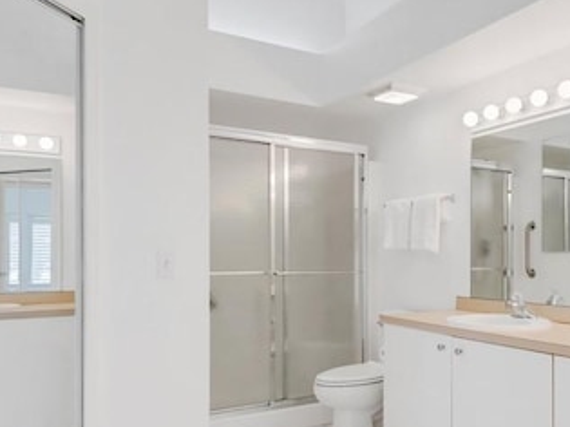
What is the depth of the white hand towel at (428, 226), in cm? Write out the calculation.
Opposite edges: (428, 195), (425, 251)
True size: about 35.3 cm
Apparent size = sqrt((428 - 425)^2 + (251 - 195)^2) = 56 px
Focal length: about 530 px
Distance = focal length * true size / apparent size = 530 * 35.3 / 56 = 334.1 cm
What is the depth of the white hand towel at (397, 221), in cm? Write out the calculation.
Opposite edges: (398, 199), (397, 249)
True size: about 33.8 cm
Apparent size = sqrt((398 - 397)^2 + (249 - 199)^2) = 50 px
Distance = focal length * true size / apparent size = 530 * 33.8 / 50 = 358.3 cm
